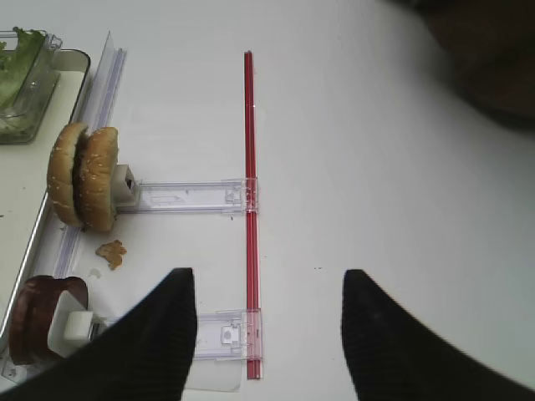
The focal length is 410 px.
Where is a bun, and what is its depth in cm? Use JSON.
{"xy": [63, 162], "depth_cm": 31.2}
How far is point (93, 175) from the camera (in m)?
0.321
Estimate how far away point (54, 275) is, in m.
0.352
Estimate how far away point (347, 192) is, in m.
0.413
